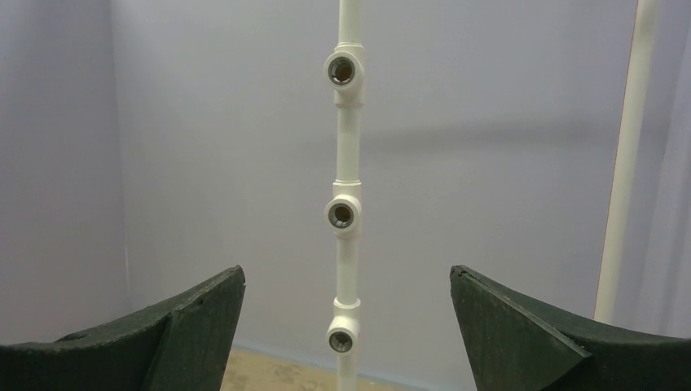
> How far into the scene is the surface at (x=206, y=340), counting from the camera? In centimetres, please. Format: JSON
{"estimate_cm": 10.5}
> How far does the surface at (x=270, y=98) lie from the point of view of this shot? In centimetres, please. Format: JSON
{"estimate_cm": 77.2}
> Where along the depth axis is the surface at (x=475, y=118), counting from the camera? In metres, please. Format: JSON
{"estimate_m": 0.652}
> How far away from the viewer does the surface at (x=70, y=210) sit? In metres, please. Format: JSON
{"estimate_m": 0.833}
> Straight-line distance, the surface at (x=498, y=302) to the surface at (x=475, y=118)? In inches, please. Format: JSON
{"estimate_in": 24.0}
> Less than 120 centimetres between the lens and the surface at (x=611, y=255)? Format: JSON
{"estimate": true}
